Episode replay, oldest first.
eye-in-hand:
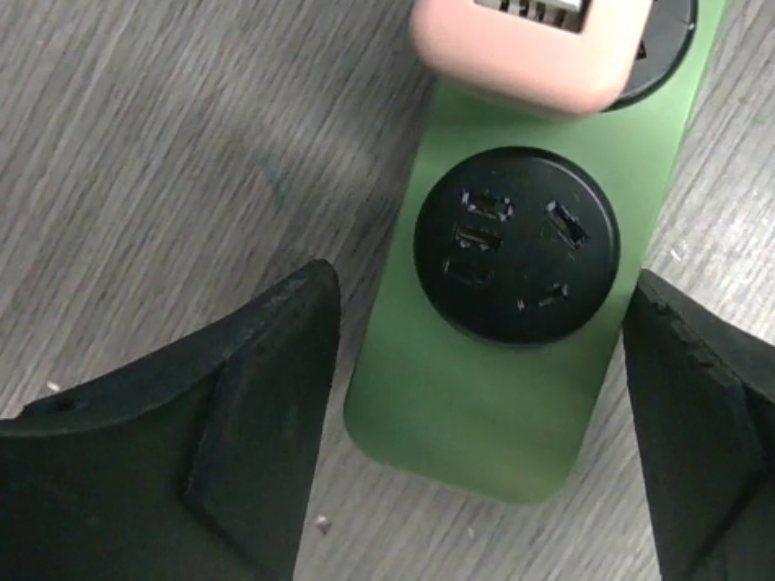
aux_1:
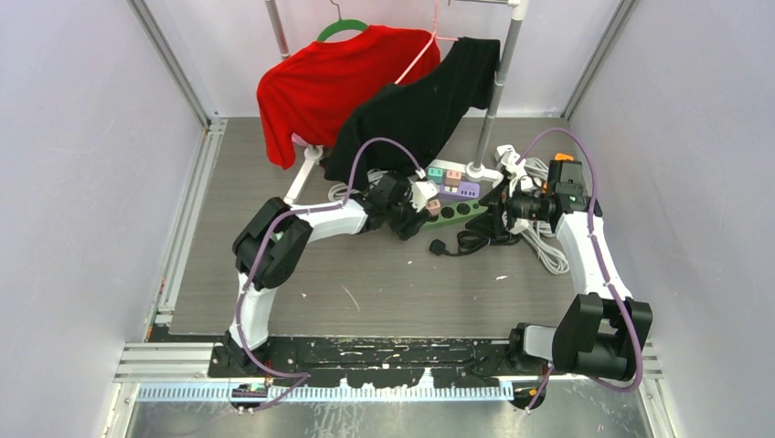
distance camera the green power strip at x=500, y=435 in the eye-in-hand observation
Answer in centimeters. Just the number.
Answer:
12.9
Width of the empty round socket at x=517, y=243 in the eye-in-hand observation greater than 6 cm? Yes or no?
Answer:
no
